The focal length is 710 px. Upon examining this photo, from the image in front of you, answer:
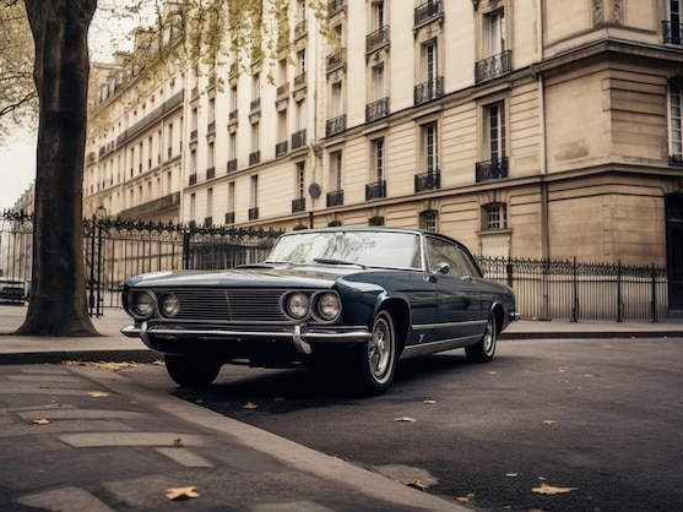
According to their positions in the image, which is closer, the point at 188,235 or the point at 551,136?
the point at 188,235

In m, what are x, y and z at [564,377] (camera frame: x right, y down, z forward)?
(2.41, 1.32, 7.75)

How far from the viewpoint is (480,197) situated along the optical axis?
2553 centimetres

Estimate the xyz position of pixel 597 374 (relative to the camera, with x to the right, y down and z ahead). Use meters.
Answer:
(2.88, 1.33, 8.10)

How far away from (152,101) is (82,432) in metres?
56.9

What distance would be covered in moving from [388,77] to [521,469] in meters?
28.2

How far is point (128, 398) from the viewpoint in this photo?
220 inches

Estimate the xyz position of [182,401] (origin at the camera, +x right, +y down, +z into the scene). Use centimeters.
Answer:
(-129, 117, 574)

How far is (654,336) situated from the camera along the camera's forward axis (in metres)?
16.2

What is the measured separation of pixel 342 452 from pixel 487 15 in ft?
80.4

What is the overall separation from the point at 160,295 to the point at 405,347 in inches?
88.3

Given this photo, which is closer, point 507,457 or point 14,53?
point 507,457

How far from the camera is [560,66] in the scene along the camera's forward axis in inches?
891

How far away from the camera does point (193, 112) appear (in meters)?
49.0

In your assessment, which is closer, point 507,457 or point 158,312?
point 507,457

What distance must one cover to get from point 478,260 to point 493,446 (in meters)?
16.9

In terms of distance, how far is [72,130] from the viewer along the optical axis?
1001 centimetres

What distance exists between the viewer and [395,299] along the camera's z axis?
249 inches

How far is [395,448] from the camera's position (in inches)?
173

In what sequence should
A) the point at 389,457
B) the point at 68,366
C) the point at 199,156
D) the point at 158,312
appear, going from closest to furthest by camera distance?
the point at 389,457, the point at 158,312, the point at 68,366, the point at 199,156

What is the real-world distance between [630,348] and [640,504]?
938 cm

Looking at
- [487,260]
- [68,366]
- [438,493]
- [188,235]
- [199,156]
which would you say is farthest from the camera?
[199,156]

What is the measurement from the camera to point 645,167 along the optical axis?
21608 mm
